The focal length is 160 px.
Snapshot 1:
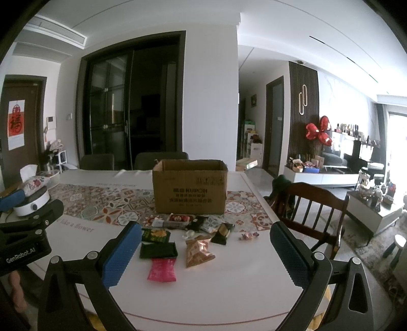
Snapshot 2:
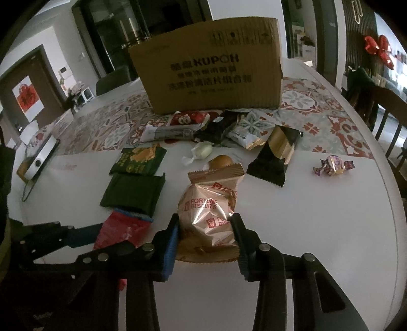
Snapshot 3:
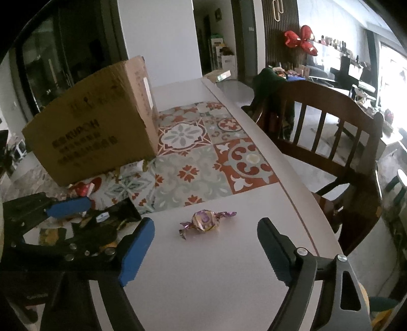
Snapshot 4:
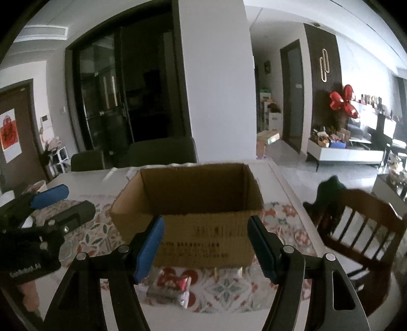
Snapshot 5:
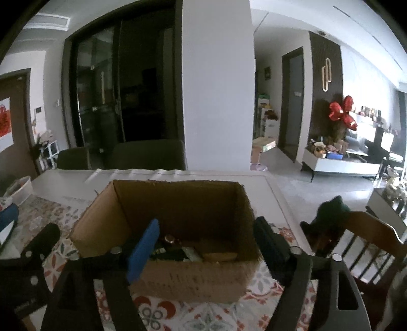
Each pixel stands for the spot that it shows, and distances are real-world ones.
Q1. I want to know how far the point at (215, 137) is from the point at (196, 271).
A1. 50.1in

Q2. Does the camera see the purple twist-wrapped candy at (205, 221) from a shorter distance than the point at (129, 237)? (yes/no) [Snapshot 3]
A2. No

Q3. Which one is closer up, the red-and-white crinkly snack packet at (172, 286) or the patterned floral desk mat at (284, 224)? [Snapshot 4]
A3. The red-and-white crinkly snack packet

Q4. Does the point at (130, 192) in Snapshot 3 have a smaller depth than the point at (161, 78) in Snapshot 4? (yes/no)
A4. Yes

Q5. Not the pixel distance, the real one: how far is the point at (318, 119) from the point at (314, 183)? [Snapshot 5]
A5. 38.3in

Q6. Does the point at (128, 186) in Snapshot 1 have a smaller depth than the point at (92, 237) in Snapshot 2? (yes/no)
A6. No

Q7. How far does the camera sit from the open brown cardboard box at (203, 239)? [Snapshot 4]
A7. 8.3in

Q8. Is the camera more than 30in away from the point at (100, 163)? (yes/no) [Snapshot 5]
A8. Yes

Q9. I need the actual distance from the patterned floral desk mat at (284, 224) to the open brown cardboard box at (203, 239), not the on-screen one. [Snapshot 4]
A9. 9.3in

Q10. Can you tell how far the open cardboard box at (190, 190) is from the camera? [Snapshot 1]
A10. 18.6in

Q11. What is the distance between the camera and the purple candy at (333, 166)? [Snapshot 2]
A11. 4.9in

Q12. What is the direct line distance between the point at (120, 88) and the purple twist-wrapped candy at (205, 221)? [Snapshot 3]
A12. 6.8in

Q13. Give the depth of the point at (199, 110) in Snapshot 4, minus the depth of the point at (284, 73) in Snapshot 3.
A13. -12.3in

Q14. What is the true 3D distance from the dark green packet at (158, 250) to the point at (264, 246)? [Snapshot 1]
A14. 10.4in

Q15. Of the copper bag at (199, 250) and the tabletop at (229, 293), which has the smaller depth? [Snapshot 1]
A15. The tabletop

